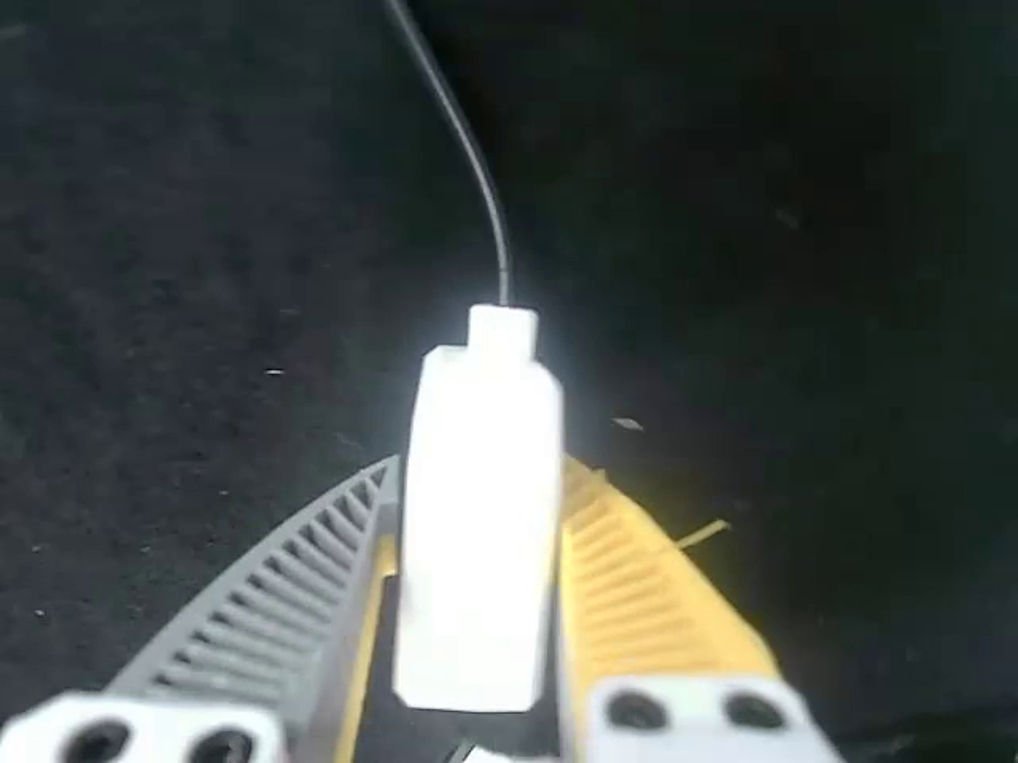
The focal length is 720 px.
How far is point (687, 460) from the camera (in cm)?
14.9
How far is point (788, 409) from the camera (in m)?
0.143
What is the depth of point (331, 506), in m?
0.107
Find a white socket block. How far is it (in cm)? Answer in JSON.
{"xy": [482, 501], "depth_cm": 10.4}
